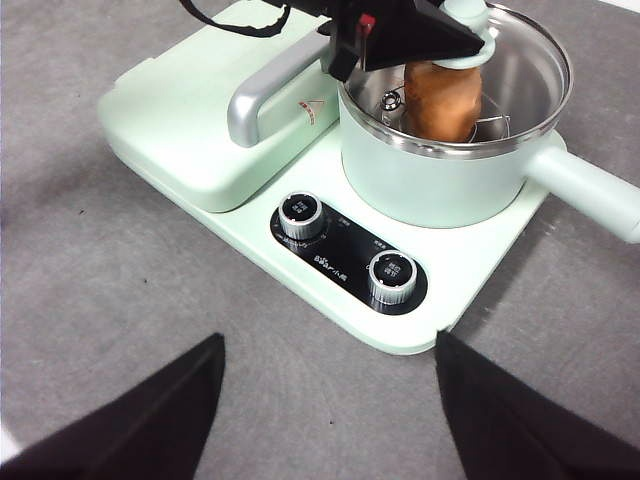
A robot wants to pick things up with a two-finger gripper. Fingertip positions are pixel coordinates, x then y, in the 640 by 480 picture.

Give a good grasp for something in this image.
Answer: [[353, 273], [429, 289]]

